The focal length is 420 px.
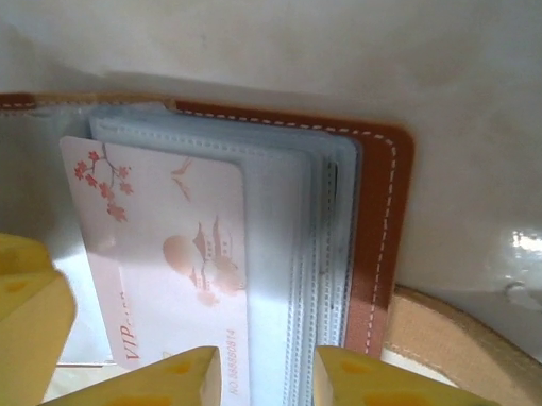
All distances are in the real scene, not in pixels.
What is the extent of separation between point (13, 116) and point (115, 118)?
0.033 meters

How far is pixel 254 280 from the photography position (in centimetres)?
10.5

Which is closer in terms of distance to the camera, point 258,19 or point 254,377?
point 258,19

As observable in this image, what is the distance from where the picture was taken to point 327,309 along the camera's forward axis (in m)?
0.107

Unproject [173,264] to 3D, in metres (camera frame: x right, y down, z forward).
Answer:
(-0.026, 0.017, 0.113)

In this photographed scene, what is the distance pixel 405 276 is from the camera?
0.103m

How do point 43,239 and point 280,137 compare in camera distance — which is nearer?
point 280,137

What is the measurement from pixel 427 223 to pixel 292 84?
1.72 inches

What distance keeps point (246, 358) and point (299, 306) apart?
29 millimetres

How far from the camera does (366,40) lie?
8.3cm

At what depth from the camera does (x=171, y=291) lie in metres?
0.118

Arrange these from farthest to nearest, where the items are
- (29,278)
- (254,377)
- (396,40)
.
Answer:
(254,377) > (29,278) > (396,40)

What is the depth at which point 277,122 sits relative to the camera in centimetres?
9.5

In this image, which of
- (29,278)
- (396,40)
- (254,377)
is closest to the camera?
(396,40)

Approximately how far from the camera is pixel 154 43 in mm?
102

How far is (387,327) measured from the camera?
0.356 ft

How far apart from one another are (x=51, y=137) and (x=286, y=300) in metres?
0.076

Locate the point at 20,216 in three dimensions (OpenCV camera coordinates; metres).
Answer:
(-0.077, 0.004, 0.126)

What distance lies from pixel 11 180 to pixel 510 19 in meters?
0.129

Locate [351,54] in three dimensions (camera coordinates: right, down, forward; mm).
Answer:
(16, -30, 85)

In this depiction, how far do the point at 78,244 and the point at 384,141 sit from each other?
0.313ft

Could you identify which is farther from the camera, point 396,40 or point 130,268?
point 130,268

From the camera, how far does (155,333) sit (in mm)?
131
